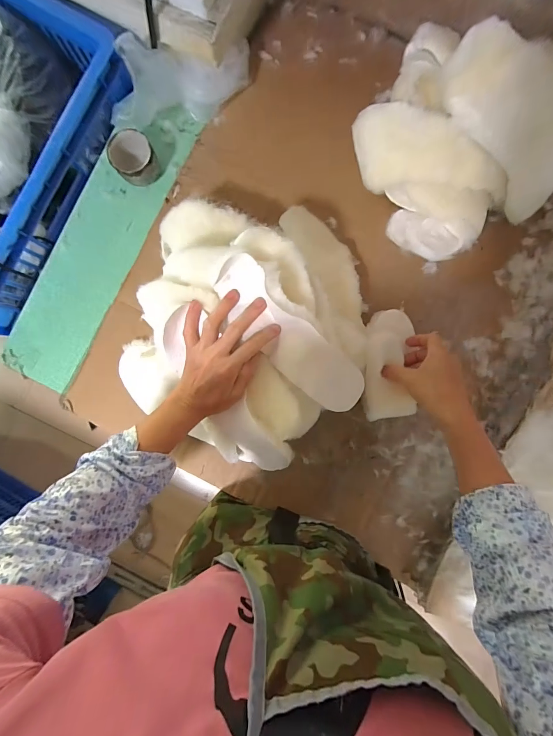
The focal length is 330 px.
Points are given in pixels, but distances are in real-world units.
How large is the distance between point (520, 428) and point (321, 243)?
36.0 cm

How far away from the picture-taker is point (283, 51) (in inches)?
20.00

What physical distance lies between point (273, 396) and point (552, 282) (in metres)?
0.420

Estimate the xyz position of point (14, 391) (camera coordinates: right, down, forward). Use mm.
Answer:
(-1006, 91, 1262)

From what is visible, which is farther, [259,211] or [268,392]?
[259,211]

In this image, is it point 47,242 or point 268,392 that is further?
point 47,242

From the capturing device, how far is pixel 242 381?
0.394 meters

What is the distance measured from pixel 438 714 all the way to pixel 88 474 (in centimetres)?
32.4

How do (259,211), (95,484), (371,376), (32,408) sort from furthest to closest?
(32,408)
(259,211)
(371,376)
(95,484)

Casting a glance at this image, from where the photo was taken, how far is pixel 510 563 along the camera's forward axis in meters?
0.293

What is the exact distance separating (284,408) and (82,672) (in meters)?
0.277

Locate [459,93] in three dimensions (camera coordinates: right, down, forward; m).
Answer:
(0.210, -0.315, 0.376)

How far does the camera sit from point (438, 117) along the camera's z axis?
392 mm

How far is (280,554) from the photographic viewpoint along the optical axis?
29.8 centimetres

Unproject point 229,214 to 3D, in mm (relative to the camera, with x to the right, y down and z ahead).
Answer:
(-62, -201, 430)

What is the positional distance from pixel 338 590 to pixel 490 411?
35.3 centimetres

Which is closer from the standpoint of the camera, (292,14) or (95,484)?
(95,484)

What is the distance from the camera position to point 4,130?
45.9 centimetres

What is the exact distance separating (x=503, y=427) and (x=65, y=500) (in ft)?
1.741

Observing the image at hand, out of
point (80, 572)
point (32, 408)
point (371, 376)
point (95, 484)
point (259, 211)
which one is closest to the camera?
point (80, 572)

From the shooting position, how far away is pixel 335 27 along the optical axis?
51.2 cm

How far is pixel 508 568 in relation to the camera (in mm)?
294

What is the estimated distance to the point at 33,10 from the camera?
18.43 inches
